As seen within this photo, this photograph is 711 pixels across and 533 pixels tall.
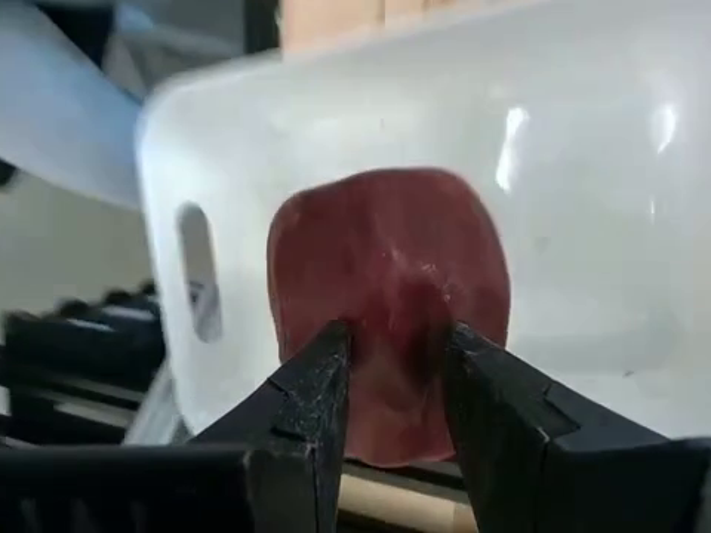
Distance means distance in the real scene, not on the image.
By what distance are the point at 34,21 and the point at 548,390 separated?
0.690 metres

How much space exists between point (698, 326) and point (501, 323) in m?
0.127

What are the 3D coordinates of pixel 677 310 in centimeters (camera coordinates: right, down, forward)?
(12.8, 1.7, 19.0)

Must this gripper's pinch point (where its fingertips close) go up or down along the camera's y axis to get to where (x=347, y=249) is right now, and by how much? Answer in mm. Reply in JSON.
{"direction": "up", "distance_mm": 22}

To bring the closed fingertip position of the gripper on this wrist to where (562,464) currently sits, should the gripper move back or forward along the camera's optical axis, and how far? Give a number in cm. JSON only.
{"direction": "back", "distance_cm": 5.0}

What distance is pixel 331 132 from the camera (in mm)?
233

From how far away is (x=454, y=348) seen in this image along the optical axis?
0.319 ft

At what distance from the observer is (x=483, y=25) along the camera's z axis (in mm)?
202

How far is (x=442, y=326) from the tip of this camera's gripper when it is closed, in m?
0.010

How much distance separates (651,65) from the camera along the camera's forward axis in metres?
0.182

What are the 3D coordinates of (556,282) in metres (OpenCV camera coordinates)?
(0.084, 0.006, 0.202)

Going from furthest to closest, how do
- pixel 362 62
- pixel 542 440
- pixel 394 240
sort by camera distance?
pixel 362 62
pixel 394 240
pixel 542 440

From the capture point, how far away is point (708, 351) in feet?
0.625

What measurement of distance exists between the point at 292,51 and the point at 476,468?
8.23 inches

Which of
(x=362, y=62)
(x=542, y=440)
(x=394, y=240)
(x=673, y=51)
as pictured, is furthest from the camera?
(x=362, y=62)

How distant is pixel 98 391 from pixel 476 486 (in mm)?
288

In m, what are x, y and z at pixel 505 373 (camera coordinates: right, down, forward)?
(0.025, 0.018, 0.081)

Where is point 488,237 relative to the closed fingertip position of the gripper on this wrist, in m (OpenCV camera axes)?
(0.020, -0.025, 0.005)

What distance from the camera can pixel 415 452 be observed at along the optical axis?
10.7 cm

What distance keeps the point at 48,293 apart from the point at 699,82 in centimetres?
170.2

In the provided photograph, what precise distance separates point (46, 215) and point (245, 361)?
1522 millimetres

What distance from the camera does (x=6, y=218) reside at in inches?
59.06

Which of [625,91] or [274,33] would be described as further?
[274,33]

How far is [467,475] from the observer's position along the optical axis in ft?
0.303

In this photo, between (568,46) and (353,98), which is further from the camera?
(353,98)

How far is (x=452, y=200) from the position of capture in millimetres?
113

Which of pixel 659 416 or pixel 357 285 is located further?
pixel 659 416
